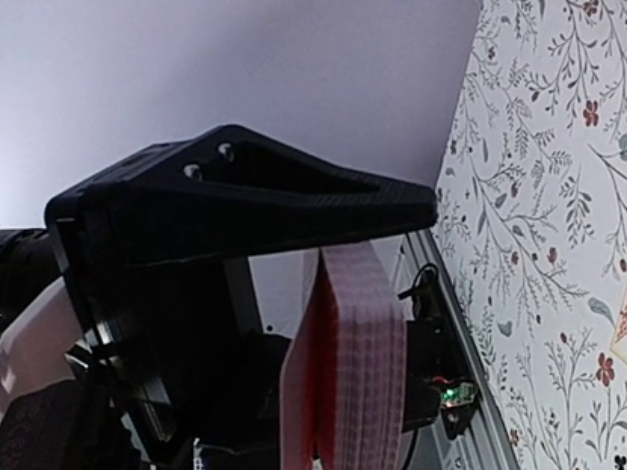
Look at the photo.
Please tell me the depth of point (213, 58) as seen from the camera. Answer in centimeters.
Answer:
56.6
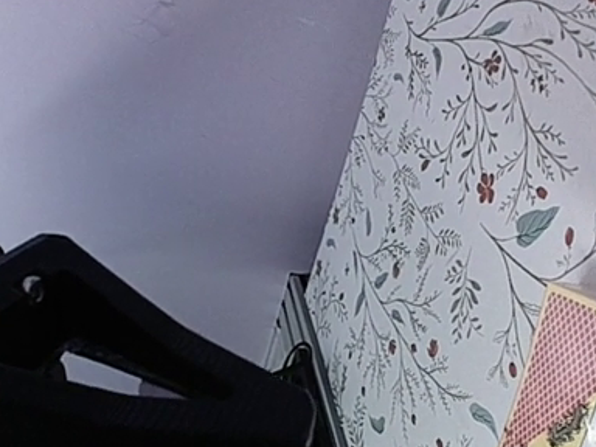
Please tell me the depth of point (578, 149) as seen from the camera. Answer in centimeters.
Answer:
22.1
